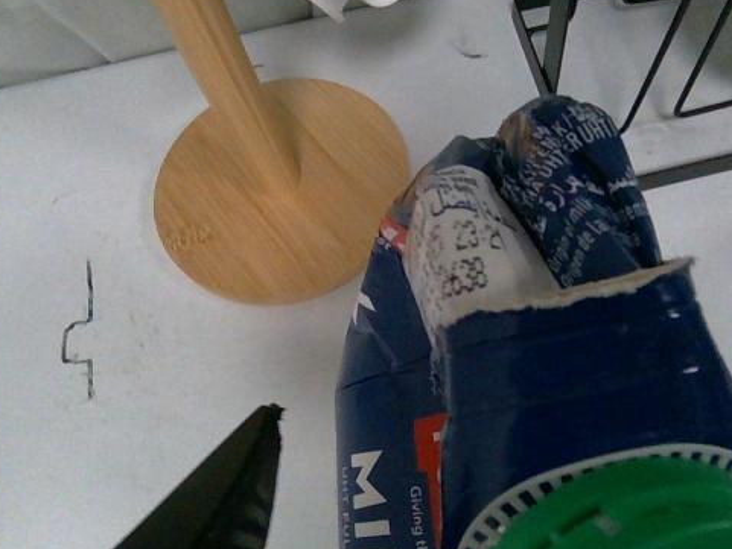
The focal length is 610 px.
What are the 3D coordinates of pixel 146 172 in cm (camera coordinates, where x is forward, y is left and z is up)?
(32.9, 11.7, 5.4)

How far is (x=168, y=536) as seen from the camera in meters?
0.07

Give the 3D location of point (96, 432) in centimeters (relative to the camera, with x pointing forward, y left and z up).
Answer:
(27.2, 11.9, -7.0)

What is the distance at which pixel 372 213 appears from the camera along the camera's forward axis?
0.28m

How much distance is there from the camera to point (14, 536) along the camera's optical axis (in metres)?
0.26

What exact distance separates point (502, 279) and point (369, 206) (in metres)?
0.22

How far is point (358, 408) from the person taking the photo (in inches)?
5.18

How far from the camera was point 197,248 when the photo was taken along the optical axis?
288 mm

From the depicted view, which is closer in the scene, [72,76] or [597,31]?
[597,31]

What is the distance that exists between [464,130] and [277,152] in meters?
0.10

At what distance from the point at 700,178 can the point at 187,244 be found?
0.24 meters

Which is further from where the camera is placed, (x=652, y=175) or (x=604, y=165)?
(x=652, y=175)

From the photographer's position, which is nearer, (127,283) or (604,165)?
(604,165)

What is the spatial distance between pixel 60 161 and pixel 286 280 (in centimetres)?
16.2

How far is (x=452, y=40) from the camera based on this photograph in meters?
0.34

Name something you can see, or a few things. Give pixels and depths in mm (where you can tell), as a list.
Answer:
- wooden mug tree [277, 189]: 286 mm
- carton [560, 289]

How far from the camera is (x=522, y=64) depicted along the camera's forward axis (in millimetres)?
323

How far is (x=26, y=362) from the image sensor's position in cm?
29.2
